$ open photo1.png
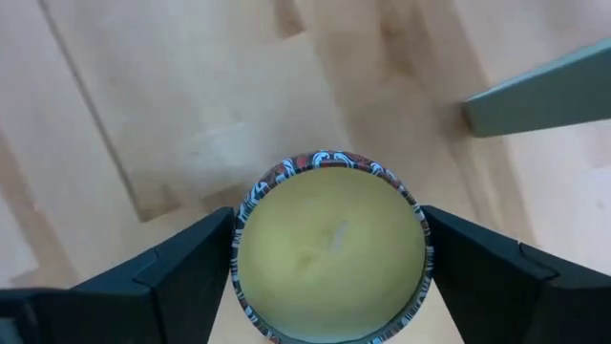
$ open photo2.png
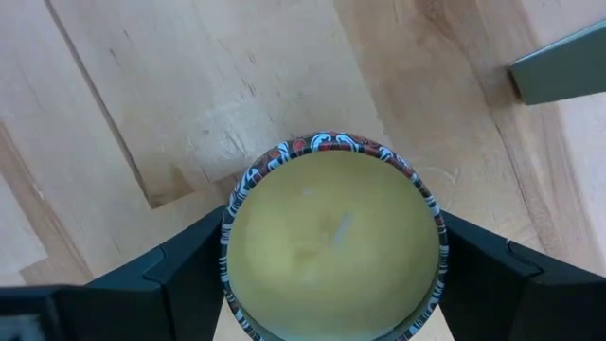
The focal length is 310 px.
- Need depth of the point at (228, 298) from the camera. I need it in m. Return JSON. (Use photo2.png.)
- {"value_m": 0.080}
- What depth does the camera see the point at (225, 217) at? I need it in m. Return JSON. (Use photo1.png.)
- {"value_m": 0.096}
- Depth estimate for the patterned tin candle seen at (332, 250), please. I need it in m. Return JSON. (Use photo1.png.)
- {"value_m": 0.096}
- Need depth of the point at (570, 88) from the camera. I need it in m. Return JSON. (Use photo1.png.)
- {"value_m": 0.074}
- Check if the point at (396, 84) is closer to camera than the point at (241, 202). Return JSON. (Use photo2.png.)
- {"value": false}
